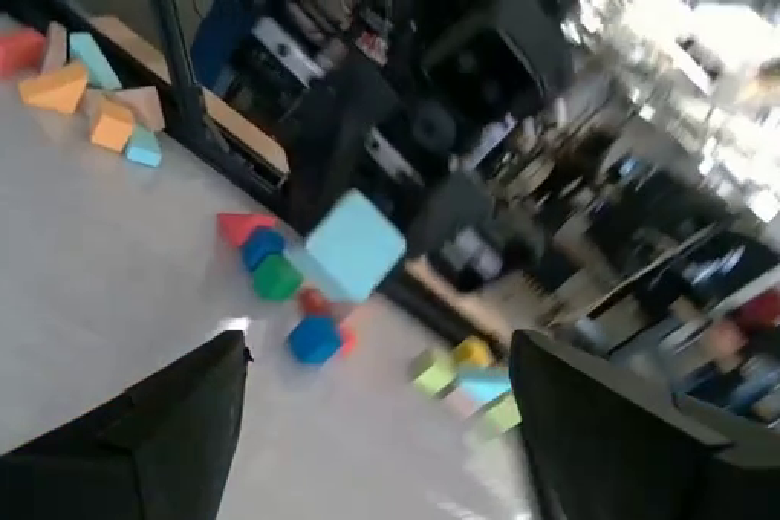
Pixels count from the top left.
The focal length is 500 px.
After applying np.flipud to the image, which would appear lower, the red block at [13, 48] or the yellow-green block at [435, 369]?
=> The red block
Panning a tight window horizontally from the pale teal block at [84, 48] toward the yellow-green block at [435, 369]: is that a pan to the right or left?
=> Right
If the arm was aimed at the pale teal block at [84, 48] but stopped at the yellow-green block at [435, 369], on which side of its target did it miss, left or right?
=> Right
